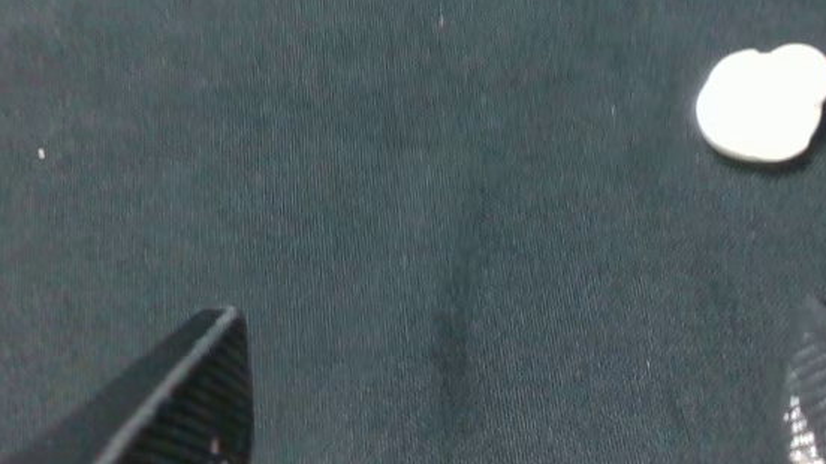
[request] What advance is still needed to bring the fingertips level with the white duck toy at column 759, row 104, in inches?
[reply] 8.6
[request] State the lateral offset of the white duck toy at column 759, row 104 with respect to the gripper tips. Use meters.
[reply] right 0.100
